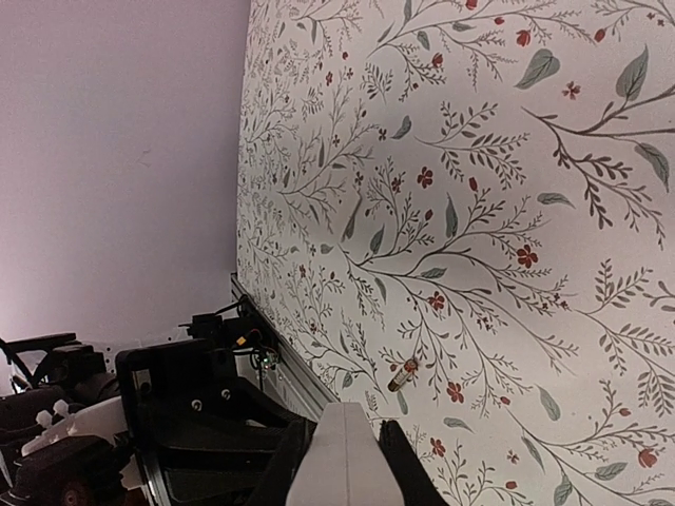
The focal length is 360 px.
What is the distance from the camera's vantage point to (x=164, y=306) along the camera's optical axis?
0.775m

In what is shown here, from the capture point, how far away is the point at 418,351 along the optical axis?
29.2cm

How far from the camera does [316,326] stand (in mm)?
457

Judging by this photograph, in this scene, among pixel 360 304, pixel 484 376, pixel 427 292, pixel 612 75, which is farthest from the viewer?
pixel 360 304

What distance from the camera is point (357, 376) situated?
38.0 centimetres

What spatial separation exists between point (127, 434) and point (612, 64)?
0.321 m

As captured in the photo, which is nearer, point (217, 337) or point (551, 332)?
point (551, 332)

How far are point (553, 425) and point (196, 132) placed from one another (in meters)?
0.792

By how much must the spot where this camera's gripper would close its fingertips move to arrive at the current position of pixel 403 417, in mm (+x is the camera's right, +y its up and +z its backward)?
(60, -105, -221)

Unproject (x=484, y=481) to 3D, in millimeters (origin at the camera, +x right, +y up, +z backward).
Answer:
(114, -180, -227)

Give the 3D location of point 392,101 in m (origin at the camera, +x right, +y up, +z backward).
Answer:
(0.047, 0.131, -0.294)

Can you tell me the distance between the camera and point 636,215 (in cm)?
13.7

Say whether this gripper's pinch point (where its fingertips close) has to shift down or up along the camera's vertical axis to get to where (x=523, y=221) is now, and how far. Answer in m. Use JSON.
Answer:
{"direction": "up", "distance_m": 0.071}

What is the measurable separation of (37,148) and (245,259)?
52.5 centimetres

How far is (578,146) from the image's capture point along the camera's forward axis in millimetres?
161

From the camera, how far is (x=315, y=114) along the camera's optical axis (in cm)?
41.9

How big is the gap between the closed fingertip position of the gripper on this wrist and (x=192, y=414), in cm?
8.6

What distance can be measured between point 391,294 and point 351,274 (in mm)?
66

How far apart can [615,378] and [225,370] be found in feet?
0.721

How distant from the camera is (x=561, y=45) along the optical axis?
0.156 metres

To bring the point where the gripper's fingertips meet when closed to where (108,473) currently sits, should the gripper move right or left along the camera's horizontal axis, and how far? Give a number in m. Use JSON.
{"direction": "left", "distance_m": 0.100}

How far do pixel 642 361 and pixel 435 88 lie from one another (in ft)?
0.758

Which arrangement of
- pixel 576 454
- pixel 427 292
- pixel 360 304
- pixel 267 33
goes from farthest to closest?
pixel 267 33 → pixel 360 304 → pixel 427 292 → pixel 576 454

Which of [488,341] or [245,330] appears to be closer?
[488,341]

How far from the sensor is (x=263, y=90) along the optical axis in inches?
23.01

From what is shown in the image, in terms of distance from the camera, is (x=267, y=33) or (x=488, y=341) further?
(x=267, y=33)

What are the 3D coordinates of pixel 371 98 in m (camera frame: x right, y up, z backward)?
(0.031, 0.145, -0.319)
